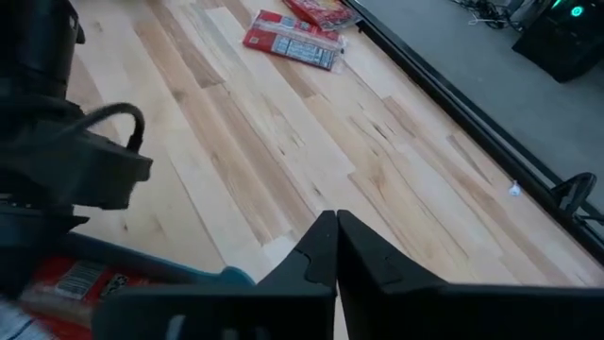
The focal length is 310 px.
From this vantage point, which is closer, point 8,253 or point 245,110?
point 8,253

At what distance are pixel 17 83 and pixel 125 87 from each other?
31.1 cm

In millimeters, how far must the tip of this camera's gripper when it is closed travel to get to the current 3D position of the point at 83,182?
165

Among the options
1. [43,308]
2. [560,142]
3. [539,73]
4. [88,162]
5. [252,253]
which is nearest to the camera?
[88,162]

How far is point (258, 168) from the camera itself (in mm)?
413

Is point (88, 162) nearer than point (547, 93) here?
Yes

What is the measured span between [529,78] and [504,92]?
1.187 ft

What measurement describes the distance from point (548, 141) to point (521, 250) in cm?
210.9

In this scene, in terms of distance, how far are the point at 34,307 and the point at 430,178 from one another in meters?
0.476

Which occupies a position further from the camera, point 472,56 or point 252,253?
point 472,56

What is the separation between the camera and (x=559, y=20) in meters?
2.317

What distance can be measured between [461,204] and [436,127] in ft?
0.477

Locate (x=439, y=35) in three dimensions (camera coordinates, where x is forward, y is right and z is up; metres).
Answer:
(2.492, 1.094, 1.105)

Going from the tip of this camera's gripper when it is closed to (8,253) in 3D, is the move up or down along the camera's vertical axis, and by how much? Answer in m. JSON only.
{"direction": "down", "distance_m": 0.033}

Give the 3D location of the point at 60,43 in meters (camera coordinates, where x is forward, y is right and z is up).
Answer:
(0.187, -0.151, 0.078)

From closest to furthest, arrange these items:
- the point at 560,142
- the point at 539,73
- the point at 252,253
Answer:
the point at 252,253 → the point at 560,142 → the point at 539,73

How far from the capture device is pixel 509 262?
1.351 ft

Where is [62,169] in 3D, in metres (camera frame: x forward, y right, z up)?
(0.179, -0.143, 0.001)

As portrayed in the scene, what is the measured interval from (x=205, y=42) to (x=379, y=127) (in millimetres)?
341

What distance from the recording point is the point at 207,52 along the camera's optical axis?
52.8 cm

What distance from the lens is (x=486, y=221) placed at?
0.441m

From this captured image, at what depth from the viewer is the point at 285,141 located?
1.469 ft

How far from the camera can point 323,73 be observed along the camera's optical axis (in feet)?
1.799

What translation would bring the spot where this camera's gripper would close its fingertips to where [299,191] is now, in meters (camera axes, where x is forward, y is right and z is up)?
(0.299, -0.019, -0.009)

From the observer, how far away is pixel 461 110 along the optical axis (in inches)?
20.95

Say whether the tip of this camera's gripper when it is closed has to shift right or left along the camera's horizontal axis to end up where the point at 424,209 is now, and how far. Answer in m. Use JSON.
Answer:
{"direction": "right", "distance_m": 0.157}

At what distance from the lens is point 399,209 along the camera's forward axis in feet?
1.392
